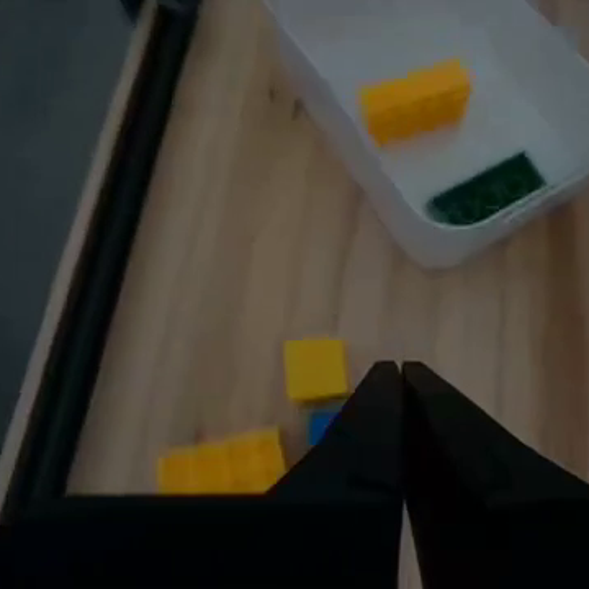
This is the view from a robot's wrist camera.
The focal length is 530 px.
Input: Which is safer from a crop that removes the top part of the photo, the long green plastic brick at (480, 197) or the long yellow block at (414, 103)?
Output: the long green plastic brick
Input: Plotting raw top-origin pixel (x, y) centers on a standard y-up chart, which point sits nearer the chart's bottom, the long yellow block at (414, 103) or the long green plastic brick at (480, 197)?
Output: the long yellow block
